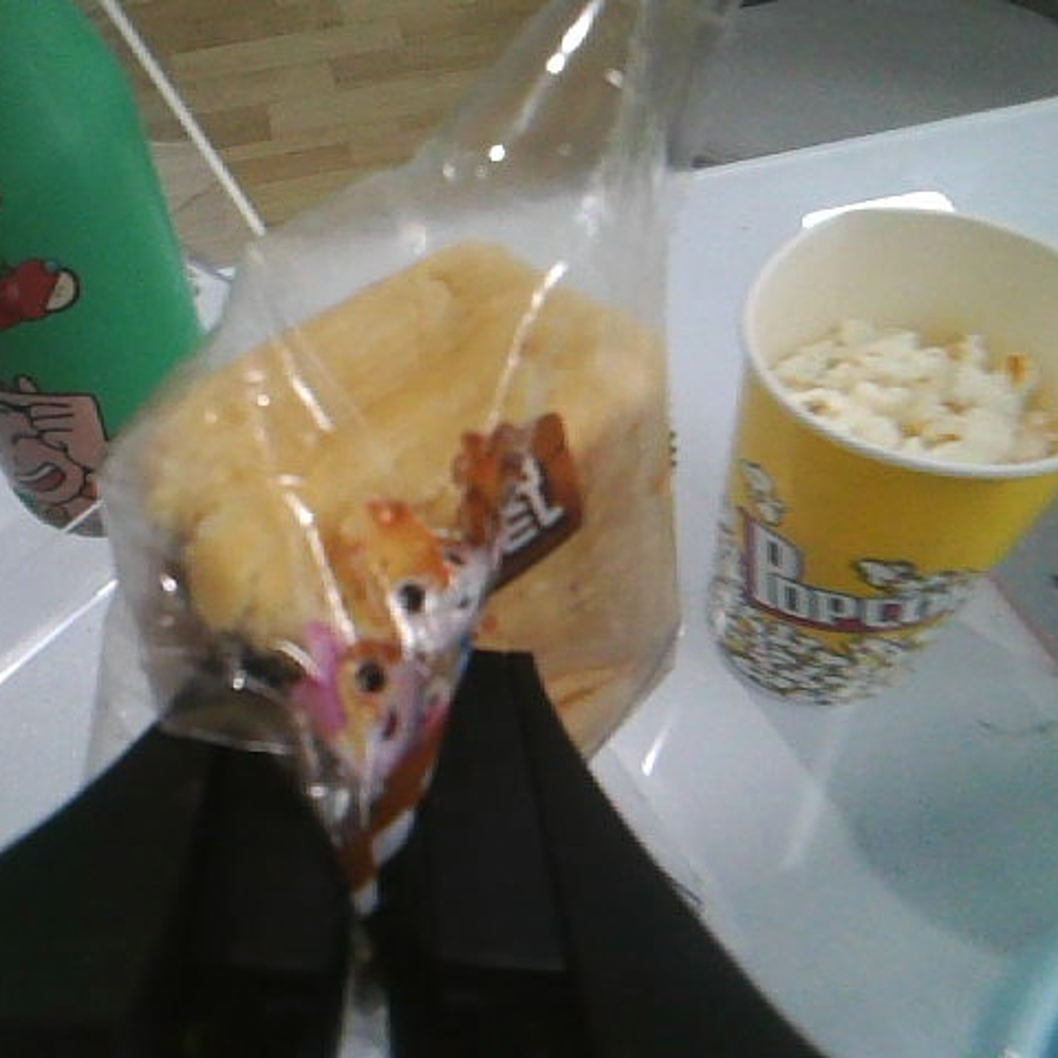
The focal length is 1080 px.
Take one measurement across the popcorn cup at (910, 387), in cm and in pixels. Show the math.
Physical size ≈ 19.3 cm
Edge pixels: (872, 692), (933, 211)
Size in pixels = √((933 − 872)² + (692 − 211)²) = 485 px
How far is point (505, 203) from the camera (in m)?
0.144
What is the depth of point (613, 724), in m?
0.157
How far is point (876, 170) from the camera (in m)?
0.663
